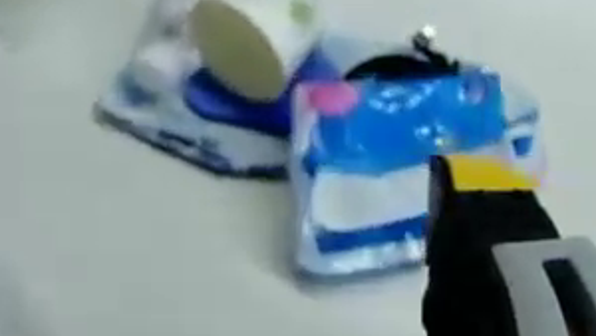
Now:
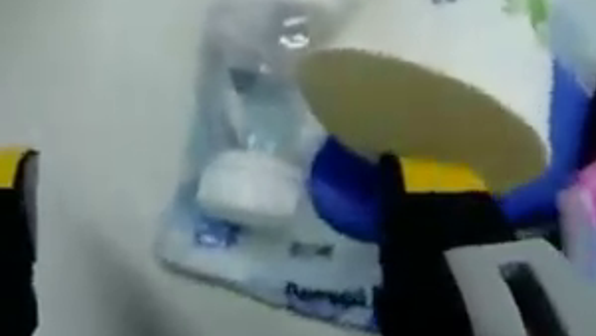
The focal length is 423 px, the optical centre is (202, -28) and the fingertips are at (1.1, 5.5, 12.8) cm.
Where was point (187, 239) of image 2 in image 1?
[115, 100]
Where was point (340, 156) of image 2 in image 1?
[206, 75]
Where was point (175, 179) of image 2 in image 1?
[114, 78]
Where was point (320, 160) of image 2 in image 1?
[196, 75]
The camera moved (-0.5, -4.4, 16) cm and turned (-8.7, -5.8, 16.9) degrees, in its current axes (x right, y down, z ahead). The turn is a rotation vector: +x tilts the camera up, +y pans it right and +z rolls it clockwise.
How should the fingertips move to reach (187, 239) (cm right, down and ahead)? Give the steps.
In image 1: (115, 100)
Lens distortion: too large to triangulate
Depth ≈ 13.6 cm
Right of the camera ≈ -0.6 cm
Down from the camera ≈ 10.0 cm
Offset = (right, down, depth) - fingertips = (-0.6, 10.0, 13.6) - (1.1, 5.5, 12.8) = (-1.7, 4.5, 0.8) cm
Between the fingers? no
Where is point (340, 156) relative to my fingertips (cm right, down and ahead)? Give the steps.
In image 1: (206, 75)
Lens distortion: too large to triangulate
Depth ≈ 13.4 cm
Right of the camera ≈ 4.9 cm
Down from the camera ≈ 6.5 cm
Offset = (right, down, depth) - fingertips = (4.9, 6.5, 13.4) - (1.1, 5.5, 12.8) = (3.8, 1.0, 0.6) cm
Between the fingers? maybe
